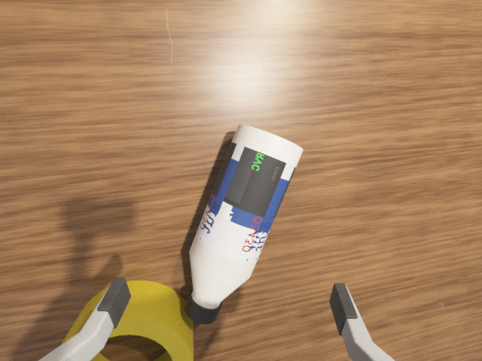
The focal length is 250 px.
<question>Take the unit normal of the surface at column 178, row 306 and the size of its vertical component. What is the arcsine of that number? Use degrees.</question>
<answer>0 degrees</answer>
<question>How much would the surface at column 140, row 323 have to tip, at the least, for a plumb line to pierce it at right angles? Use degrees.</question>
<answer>0 degrees</answer>
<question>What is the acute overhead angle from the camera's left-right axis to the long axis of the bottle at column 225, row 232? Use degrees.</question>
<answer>68 degrees</answer>
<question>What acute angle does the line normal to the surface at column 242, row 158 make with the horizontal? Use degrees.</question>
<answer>44 degrees</answer>
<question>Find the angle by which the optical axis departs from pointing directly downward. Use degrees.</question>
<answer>15 degrees</answer>
